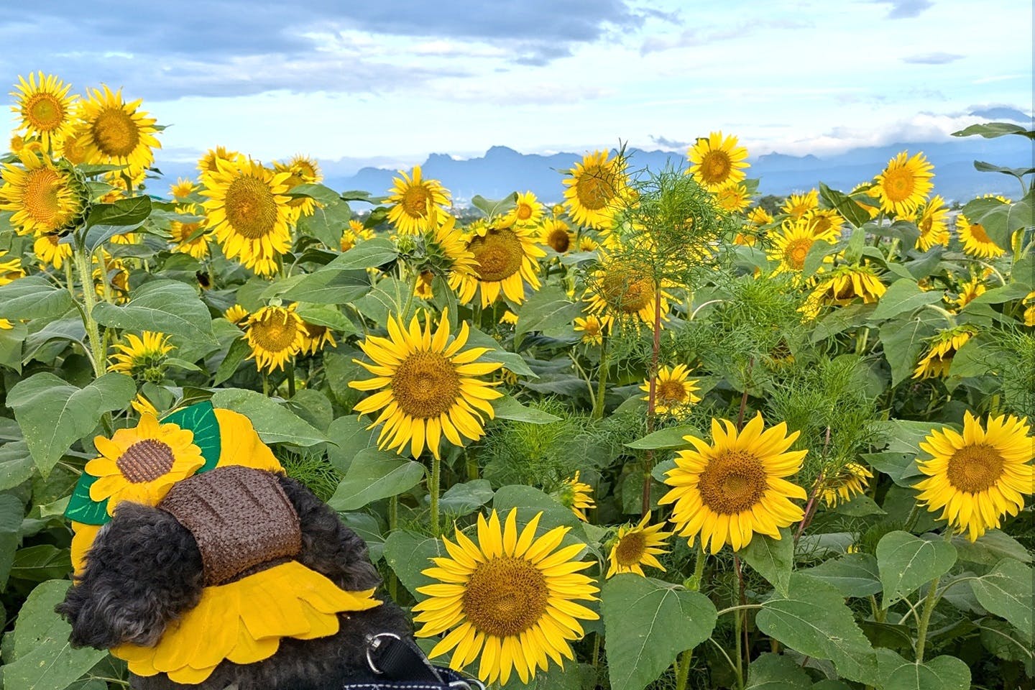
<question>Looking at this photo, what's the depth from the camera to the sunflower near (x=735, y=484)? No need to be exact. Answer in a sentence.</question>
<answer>In camera coordinates, the sunflower near (x=735, y=484) has a depth of 1.39 meters.</answer>
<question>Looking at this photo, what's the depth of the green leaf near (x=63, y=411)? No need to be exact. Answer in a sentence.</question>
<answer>In camera coordinates, the green leaf near (x=63, y=411) has a depth of 1.42 meters.</answer>
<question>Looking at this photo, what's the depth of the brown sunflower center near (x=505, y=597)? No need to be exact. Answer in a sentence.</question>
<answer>In camera coordinates, the brown sunflower center near (x=505, y=597) has a depth of 1.35 meters.</answer>
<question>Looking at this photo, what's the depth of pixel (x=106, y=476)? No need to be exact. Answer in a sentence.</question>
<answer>In camera coordinates, pixel (x=106, y=476) has a depth of 1.15 meters.</answer>
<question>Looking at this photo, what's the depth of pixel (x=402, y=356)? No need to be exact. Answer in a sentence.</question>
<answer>In camera coordinates, pixel (x=402, y=356) has a depth of 1.41 meters.</answer>
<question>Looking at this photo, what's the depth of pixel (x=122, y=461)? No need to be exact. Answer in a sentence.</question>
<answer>In camera coordinates, pixel (x=122, y=461) has a depth of 1.15 meters.</answer>
